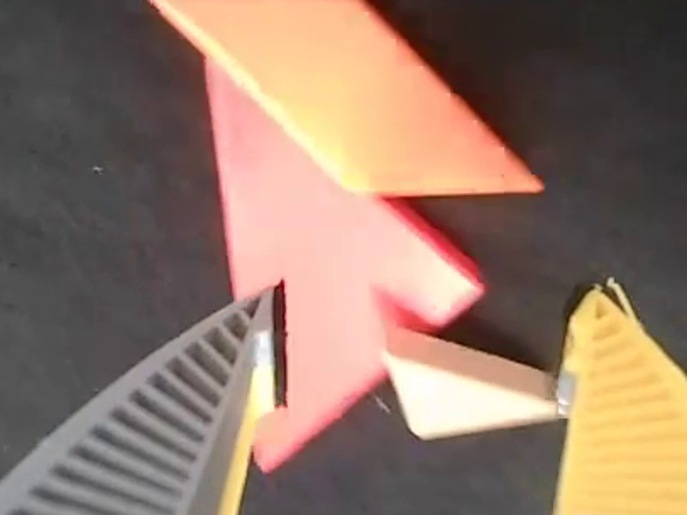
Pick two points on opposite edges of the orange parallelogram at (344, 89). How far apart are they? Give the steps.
Real size ≈ 2.6 cm
Opposite edges: (297, 140), (397, 34)
Apparent size = √((397 − 297)² + (140 − 34)²) = 146 px
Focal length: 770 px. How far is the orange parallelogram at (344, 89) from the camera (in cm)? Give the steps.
Distance = focal length × real size / apparent size = 770 × 2.6 / 146 = 13.7 cm
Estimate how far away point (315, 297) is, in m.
0.157
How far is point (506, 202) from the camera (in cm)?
14.4
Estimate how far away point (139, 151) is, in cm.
14.9
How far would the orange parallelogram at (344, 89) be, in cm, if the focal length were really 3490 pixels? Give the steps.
Distance = focal length × real size / apparent size = 3490 × 2.6 / 146 = 62.2 cm
